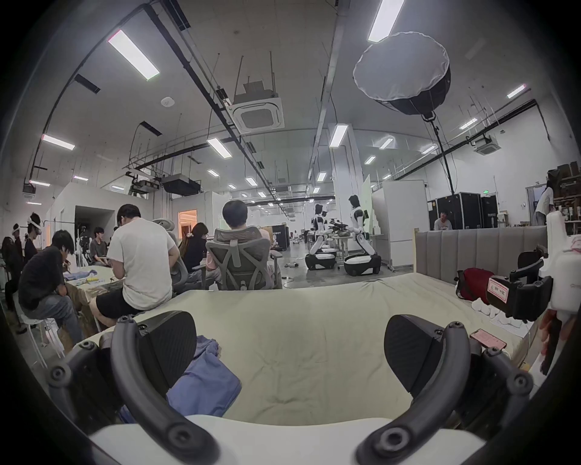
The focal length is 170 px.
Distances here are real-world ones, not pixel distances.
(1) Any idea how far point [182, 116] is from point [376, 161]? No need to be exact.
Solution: 8148 millimetres.
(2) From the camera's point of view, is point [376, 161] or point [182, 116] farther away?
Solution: Point [376, 161].
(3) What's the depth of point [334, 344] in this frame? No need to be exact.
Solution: 535 millimetres.
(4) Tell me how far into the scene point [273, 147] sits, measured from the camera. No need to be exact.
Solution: 7114 millimetres.
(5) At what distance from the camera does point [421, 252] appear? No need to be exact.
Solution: 1131 millimetres.
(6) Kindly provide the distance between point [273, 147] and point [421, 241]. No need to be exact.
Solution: 7387 millimetres.
